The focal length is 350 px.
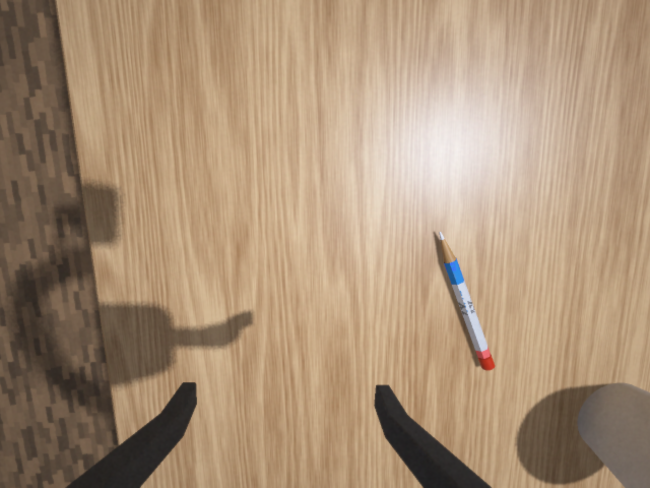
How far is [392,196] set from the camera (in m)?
0.232

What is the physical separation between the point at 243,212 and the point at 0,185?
97.8 centimetres

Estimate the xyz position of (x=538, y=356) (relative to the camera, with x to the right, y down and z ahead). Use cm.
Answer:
(15.4, 8.1, 26.6)

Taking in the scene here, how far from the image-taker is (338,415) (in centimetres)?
25.8

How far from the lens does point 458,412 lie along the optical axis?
0.268 m

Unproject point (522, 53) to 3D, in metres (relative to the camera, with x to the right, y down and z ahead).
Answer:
(0.121, -0.118, 0.225)

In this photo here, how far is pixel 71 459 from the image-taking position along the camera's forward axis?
0.984 m

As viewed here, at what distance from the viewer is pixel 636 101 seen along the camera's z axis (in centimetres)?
23.9

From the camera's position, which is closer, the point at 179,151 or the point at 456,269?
the point at 179,151

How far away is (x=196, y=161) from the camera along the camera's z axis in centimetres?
21.5

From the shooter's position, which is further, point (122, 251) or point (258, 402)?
point (258, 402)

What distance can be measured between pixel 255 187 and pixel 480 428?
24.2cm

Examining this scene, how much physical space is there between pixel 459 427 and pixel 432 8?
0.935ft

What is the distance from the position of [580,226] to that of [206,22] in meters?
0.273

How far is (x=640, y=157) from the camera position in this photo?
246mm

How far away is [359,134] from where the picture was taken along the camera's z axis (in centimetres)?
22.3

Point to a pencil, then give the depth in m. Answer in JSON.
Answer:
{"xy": [466, 306], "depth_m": 0.243}
